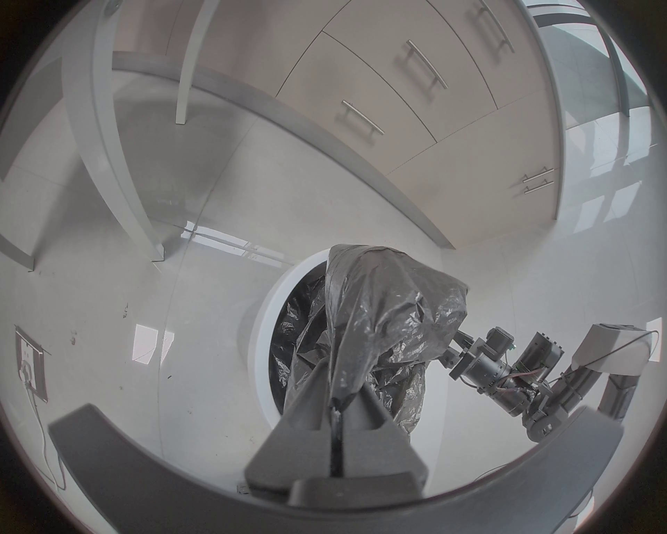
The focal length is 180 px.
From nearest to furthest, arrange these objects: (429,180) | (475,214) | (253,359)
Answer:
1. (253,359)
2. (429,180)
3. (475,214)

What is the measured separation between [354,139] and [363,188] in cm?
23.8

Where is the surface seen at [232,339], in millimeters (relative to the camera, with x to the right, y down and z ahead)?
(-193, 139, 303)

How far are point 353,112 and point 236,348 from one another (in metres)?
0.646

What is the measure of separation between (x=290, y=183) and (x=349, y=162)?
0.298 meters

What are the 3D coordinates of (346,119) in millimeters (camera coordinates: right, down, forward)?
(38, -428, 431)

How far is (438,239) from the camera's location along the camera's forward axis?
3.514ft

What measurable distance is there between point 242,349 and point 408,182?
748 mm

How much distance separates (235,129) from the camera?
401 millimetres

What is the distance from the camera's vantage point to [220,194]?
34.9 centimetres

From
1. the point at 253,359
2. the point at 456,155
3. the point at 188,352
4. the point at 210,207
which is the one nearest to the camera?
the point at 253,359

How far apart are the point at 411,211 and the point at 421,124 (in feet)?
1.662

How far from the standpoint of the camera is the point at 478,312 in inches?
32.74

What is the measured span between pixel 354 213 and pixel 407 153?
0.279 meters

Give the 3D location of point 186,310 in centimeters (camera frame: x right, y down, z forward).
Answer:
(-26.4, 7.8, 26.4)

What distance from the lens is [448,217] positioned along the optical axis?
0.777m

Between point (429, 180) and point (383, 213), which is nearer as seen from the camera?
point (429, 180)

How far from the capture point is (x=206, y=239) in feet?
1.033

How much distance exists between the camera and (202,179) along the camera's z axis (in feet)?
1.071

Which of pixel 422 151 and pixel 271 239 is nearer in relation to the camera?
pixel 271 239

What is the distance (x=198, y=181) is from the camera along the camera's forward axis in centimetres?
32.0

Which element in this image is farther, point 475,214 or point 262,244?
point 475,214

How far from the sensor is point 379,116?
1.345 ft
